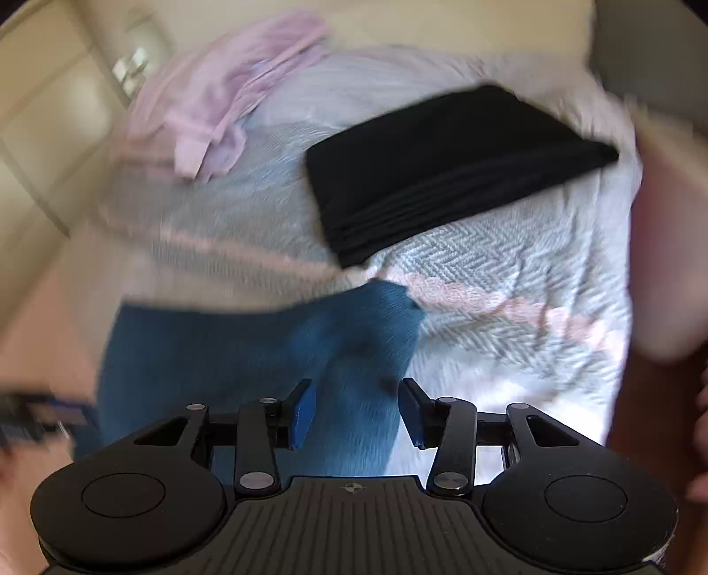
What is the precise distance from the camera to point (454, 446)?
7.2cm

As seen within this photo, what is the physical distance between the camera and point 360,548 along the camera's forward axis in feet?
0.141

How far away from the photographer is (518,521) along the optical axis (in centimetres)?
4.5

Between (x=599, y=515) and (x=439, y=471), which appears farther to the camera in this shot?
(x=439, y=471)

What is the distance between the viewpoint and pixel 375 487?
0.193ft

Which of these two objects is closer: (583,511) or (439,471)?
(583,511)

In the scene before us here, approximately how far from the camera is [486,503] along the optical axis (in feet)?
0.167

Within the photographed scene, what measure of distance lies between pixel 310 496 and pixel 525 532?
41mm

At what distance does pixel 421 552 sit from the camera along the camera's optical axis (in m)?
0.042

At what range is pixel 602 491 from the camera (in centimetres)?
4.5

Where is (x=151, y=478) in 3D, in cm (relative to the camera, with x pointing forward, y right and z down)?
(5.3, -4.4, 3.6)

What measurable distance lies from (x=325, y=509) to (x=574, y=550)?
0.148 ft

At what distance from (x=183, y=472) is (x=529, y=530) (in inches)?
2.71

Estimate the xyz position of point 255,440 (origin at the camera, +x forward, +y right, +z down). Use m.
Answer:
(0.073, -0.025, 0.032)

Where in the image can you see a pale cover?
(509, 283)

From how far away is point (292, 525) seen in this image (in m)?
0.048

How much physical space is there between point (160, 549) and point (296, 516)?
0.026 m
